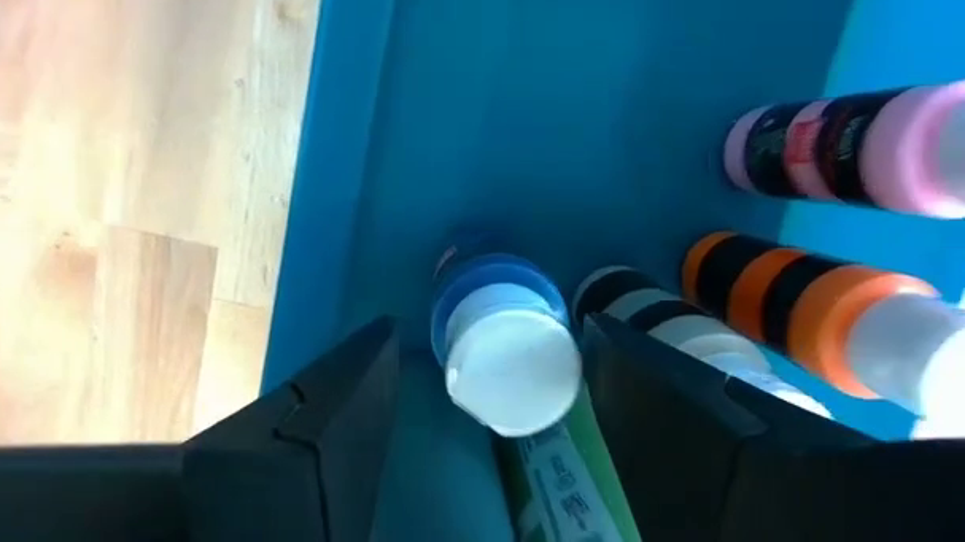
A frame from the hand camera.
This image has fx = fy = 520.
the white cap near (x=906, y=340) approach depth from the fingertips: 0.6 cm
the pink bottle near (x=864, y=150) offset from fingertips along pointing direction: 3.9 cm
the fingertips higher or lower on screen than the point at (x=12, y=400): higher
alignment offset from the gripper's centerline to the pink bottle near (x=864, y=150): 9.7 cm right, 3.4 cm up
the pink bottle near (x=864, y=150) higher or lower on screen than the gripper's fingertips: higher
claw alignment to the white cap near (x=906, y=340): 9.3 cm right, 0.4 cm down
